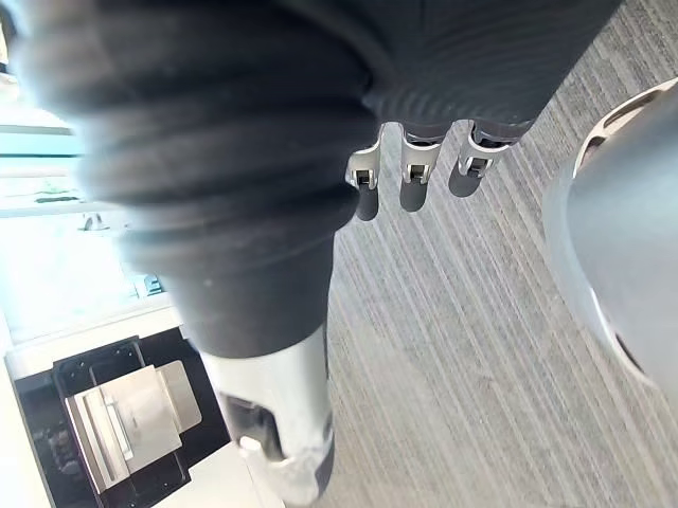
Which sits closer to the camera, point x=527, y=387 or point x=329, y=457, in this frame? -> Comparing point x=527, y=387 with point x=329, y=457, the nearer to the camera is point x=329, y=457.
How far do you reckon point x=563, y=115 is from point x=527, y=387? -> The straight-line distance between point x=563, y=115 and point x=527, y=387 is 518 mm.
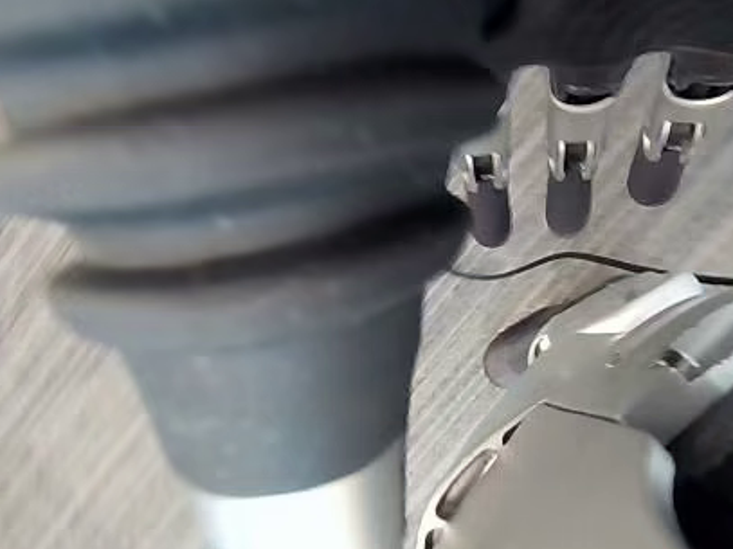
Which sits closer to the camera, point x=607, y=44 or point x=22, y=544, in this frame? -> Comparing point x=607, y=44 with point x=22, y=544, the nearer to the camera is point x=607, y=44.
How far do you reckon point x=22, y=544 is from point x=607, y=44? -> The straight-line distance between point x=22, y=544 and point x=607, y=44 is 970 mm.
